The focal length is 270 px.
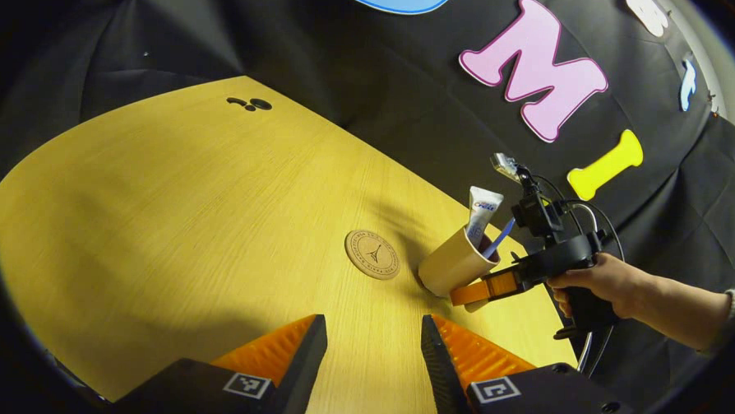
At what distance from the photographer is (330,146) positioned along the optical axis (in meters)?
0.535

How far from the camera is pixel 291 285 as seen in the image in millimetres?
242

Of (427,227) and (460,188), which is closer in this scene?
(427,227)

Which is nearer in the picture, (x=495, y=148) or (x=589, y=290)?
(x=589, y=290)

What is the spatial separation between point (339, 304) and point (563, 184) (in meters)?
0.741

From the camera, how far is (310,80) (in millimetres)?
554

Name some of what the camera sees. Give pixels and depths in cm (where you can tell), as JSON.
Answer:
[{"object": "round cork coaster", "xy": [372, 255], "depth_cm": 34.4}, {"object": "blue toothbrush", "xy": [502, 235]}, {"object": "white toothpaste tube", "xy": [483, 208], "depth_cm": 33.1}, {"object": "beige cup", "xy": [451, 267], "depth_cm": 32.9}, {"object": "wooden table", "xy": [182, 229], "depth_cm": 21.0}]

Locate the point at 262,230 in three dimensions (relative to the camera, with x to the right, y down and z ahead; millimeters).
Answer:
(-115, 30, 272)

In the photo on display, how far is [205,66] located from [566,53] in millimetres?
879

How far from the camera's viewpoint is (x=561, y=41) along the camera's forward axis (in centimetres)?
36.6

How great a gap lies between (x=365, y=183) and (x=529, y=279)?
34.3 centimetres

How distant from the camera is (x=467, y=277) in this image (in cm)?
32.4

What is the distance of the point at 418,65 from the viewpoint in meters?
0.493

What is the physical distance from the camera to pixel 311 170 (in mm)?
422

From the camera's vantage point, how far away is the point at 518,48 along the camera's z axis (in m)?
0.413

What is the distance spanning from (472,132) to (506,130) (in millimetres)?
92

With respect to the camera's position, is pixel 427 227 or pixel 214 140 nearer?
pixel 214 140

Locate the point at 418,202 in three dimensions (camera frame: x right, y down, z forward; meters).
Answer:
(0.113, -0.010, 0.572)
